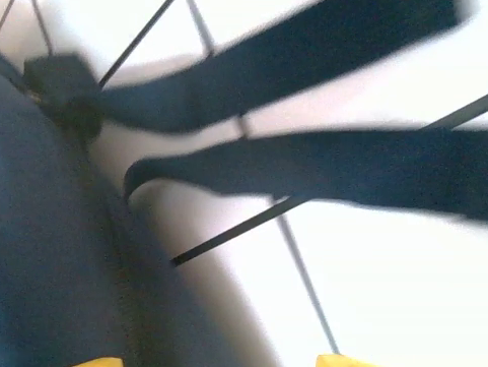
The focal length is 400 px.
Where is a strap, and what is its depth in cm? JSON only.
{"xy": [370, 18], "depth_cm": 11.8}
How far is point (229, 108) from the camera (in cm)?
15.5
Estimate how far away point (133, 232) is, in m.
0.188
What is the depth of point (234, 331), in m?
0.168
